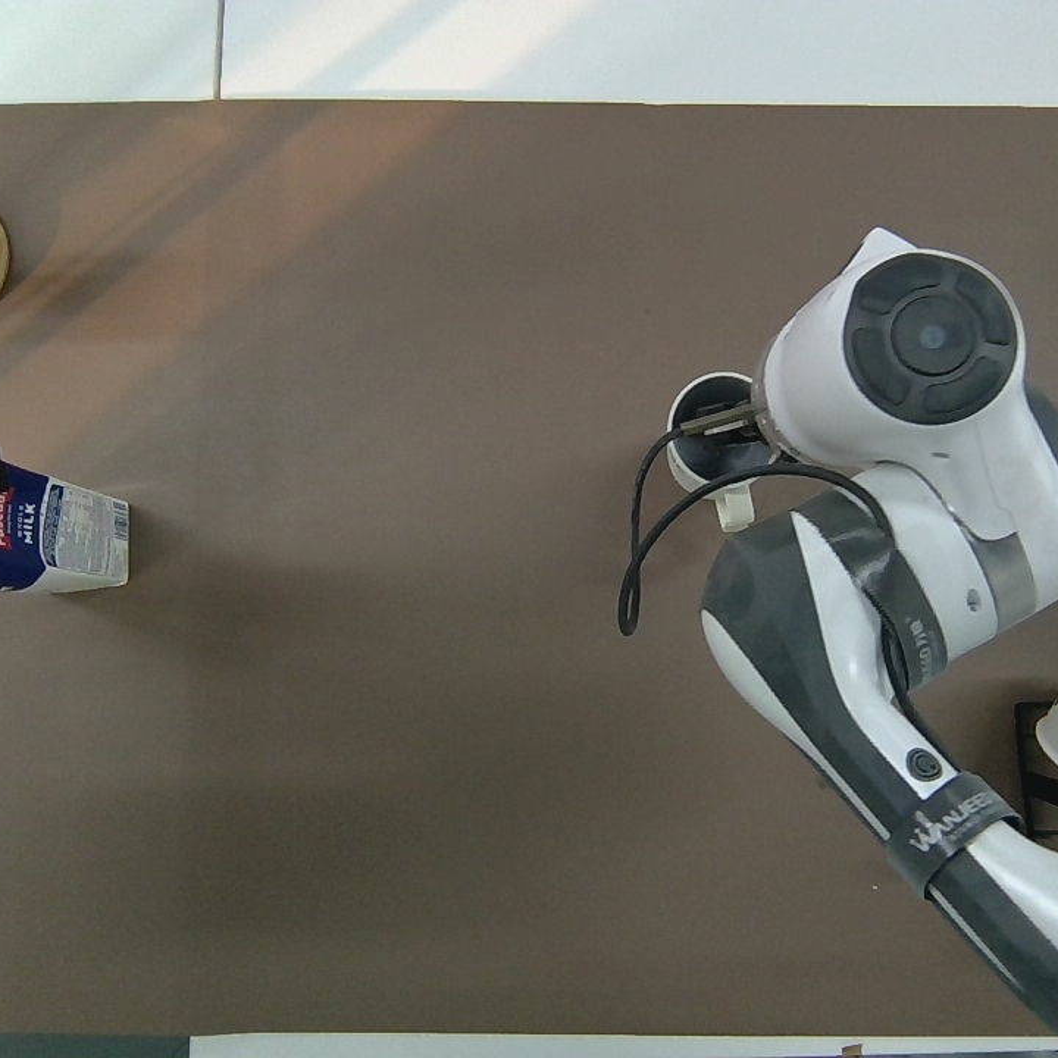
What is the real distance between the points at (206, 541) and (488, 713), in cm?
27.9
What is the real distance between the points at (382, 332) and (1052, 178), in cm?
60.4
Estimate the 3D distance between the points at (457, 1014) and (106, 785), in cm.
34.3
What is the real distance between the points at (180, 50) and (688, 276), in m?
0.504
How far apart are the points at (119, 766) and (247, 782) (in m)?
0.106
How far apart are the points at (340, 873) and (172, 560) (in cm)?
29.7
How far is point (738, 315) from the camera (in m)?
0.877
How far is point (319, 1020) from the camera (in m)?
0.814
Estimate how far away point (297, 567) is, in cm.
85.2
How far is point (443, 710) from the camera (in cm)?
84.2
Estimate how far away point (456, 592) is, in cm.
85.1
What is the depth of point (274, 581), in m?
0.851
